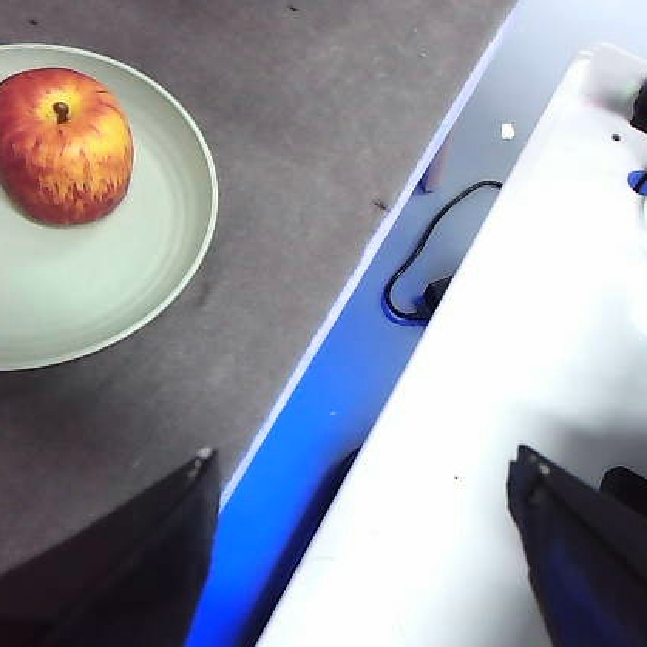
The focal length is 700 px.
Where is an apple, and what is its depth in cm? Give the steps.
Location: (59, 144)
Edge pixels: (52, 66), (67, 225)
Size in pixels = √((67 − 52)² + (225 − 66)²) = 160 px
Physical size ≈ 7.9 cm
Depth = focal length × physical size / size in pixels = 700 × 7.9 / 160 = 34.6 cm
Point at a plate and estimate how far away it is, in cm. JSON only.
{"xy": [155, 252], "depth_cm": 38.4}
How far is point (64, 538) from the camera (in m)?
0.330
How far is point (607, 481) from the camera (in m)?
0.379
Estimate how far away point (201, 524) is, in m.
0.119
